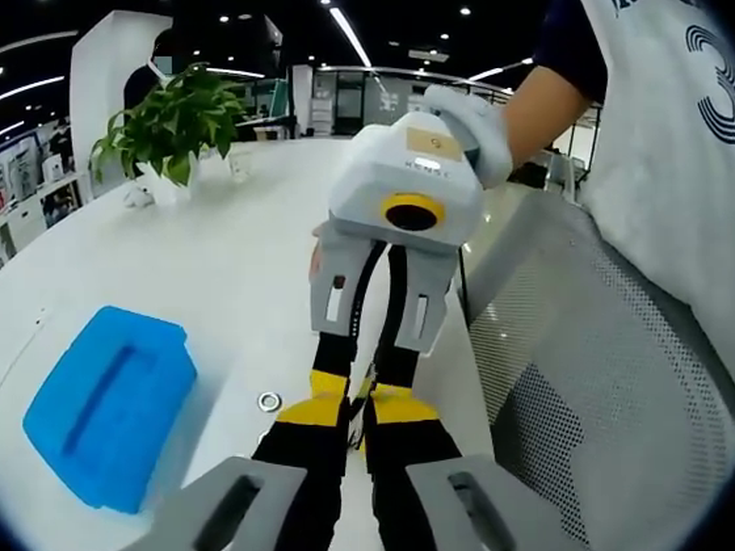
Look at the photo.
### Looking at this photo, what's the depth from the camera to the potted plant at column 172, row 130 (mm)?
Its depth is about 363 millimeters.

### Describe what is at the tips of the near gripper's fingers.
The fingertips are right up against those of another gripper facing it, with a small, thin, dark object seemingly between them.

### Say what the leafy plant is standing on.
The leafy plant is in a white pot on the white table.

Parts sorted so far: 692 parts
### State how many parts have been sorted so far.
692 parts

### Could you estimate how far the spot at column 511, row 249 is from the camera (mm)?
288 millimeters.

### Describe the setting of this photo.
It is an indoor, office-like space with a dark ceiling and bright strip lights.

